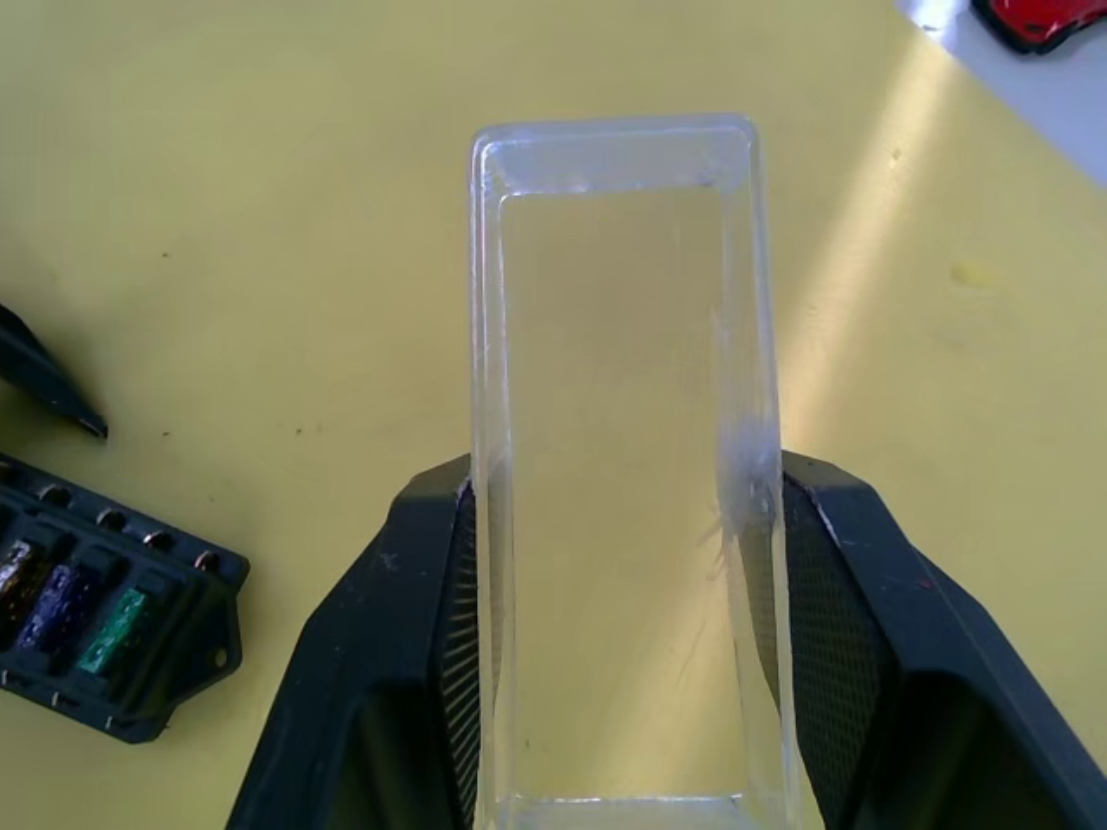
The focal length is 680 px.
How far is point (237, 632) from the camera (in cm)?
18.1
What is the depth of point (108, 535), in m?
0.172
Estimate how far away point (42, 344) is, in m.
0.201
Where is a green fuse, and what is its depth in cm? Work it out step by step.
Location: (125, 626)
Edges: (93, 673), (146, 596)
Size in the image = √((146 - 93)² + (673 - 596)²) = 93 px
True size ≈ 2.1 cm
Depth = focal length · true size / size in the image = 680 · 2.1 / 93 = 15.4 cm
